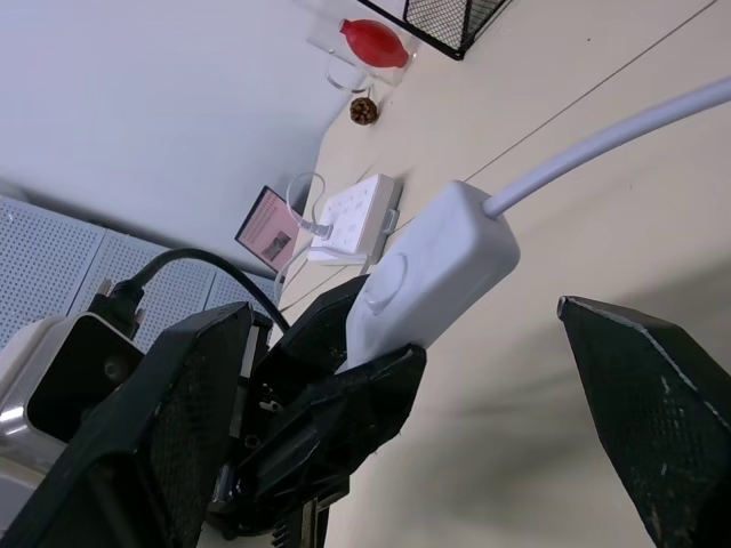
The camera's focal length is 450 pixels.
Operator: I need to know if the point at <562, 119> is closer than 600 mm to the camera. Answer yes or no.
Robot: Yes
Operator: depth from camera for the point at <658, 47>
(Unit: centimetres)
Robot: 21.5 cm
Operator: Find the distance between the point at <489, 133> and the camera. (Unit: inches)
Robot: 13.1 in
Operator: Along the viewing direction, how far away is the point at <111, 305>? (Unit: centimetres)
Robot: 16.4 cm
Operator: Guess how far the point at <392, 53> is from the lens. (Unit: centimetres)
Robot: 54.9 cm
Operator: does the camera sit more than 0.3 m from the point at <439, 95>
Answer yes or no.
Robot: Yes
